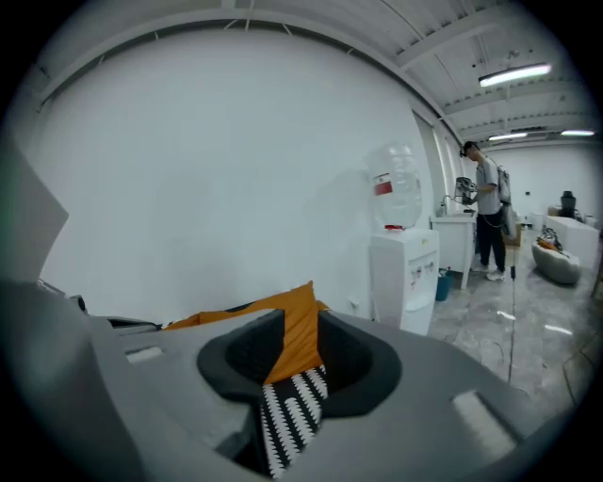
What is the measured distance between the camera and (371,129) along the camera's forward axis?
2.916 ft

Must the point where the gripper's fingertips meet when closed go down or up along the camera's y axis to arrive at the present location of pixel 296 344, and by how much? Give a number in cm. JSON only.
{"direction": "down", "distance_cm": 36.4}

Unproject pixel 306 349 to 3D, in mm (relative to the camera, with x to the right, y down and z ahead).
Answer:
(16, 451, 499)

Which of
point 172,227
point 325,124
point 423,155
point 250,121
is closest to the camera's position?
point 172,227

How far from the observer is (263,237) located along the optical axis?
65.5 centimetres

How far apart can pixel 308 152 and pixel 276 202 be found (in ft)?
1.135

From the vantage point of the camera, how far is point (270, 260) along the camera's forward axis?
67.7 centimetres

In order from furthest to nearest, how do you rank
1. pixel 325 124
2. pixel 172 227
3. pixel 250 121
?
pixel 325 124, pixel 250 121, pixel 172 227

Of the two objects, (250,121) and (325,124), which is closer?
(250,121)

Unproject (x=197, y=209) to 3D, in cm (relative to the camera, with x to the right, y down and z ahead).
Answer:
(-45.9, -13.4, 53.0)

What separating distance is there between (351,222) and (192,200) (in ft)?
2.813

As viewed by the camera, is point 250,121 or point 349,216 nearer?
point 250,121

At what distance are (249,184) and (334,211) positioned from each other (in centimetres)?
48.1

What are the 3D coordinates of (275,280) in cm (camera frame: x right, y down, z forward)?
(-13.6, 20.1, 69.2)

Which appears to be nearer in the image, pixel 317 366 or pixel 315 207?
pixel 317 366

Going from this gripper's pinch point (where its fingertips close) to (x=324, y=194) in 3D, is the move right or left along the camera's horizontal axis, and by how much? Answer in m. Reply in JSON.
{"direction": "right", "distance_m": 0.129}

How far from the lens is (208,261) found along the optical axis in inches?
22.22

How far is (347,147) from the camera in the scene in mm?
806

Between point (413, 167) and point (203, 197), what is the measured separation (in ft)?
3.330

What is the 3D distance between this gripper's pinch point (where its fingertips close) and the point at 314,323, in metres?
0.551

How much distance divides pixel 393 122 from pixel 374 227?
3.702 feet

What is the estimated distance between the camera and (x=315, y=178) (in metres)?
0.736

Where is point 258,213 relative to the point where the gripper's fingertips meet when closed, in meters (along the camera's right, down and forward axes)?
(-0.198, -0.178, 0.532)

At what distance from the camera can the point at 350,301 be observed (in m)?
0.891

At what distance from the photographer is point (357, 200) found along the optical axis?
2.826 feet

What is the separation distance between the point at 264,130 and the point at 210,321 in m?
0.906

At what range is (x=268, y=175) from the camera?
64.1 centimetres
